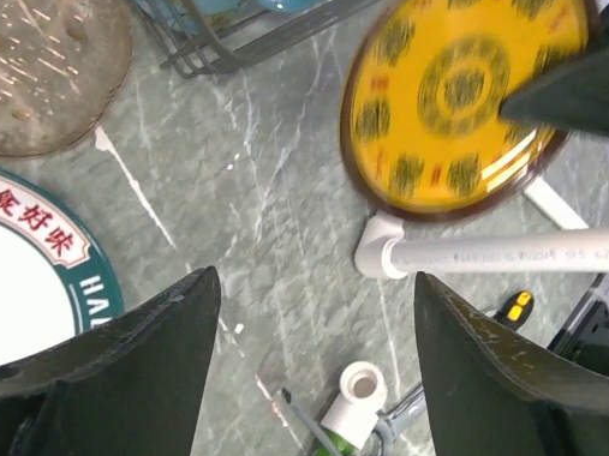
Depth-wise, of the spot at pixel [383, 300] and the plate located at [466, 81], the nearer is the plate located at [466, 81].
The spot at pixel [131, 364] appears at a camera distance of 4 in.
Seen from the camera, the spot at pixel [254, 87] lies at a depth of 16 in.
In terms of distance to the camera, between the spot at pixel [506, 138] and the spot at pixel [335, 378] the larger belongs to the spot at pixel [335, 378].
